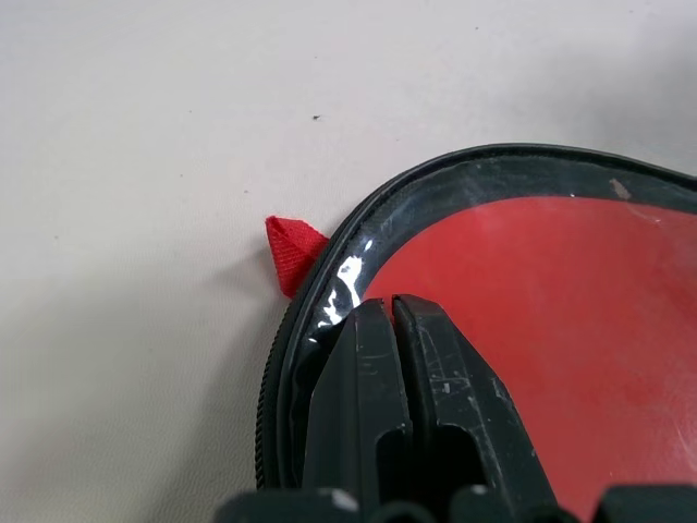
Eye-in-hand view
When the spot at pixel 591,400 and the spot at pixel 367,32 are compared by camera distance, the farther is the spot at pixel 367,32.
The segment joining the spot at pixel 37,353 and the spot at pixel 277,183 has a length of 8.6 cm.
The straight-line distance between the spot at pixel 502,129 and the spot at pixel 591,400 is 11.8 cm.
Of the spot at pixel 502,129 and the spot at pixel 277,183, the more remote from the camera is the spot at pixel 502,129.
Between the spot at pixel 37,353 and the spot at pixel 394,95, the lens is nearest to the spot at pixel 37,353.
